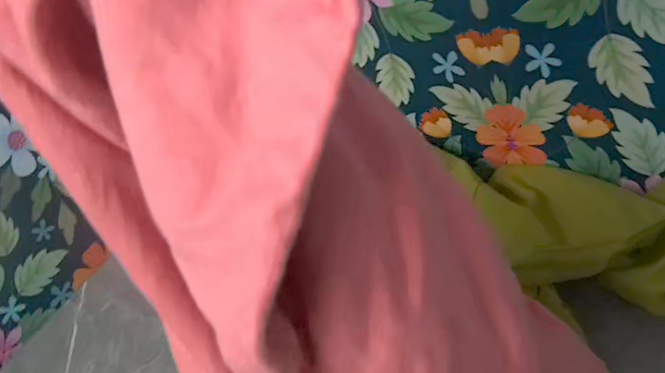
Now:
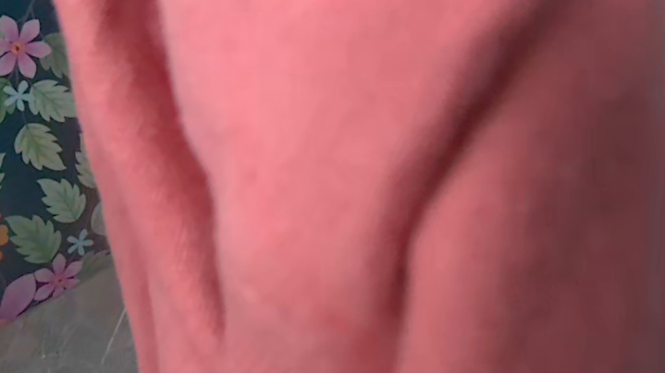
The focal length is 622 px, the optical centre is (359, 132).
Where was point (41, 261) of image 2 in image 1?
out of view
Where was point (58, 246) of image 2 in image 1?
out of view
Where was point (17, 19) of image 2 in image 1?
out of view
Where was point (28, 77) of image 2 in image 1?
out of view
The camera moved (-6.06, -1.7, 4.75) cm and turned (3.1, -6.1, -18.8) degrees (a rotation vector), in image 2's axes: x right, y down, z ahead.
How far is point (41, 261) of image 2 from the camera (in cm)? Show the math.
In image 1: out of view, so can't triangulate
Depth by eye ~ 78.9 cm
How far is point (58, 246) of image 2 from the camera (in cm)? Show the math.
In image 1: out of view, so can't triangulate
Depth by eye ~ 80.2 cm
